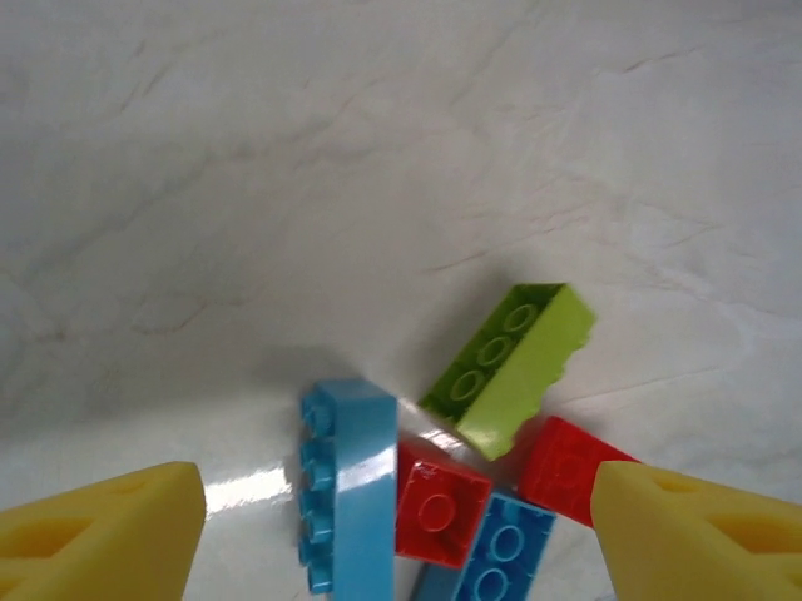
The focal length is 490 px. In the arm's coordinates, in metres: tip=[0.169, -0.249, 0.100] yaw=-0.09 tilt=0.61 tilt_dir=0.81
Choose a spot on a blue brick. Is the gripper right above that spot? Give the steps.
Blue brick: at (348, 482)
Spot straight below the gripper: (320, 425)
Gap right in the picture ≈ 0.007 m
Gap up in the picture ≈ -0.016 m
Picture right, in the arm's axes = (cos(yaw), sin(yaw)) = (cos(-0.09), sin(-0.09)) = (0.996, -0.090)
Picture up, in the arm's axes = (-sin(yaw), cos(yaw)) = (0.090, 0.996)
Move = gap right * picture right + gap up * picture up = 0.007 * (0.996, -0.090) + (-0.016) * (0.090, 0.996) = (0.006, -0.017) m
Target = tip + move = (0.169, -0.249) + (0.006, -0.017) = (0.175, -0.266) m
Distance to move = sqrt(0.006^2 + (-0.017)^2) = 0.018 m
Lined up (within 0.02 m)? 0.018 < 0.02, so yes
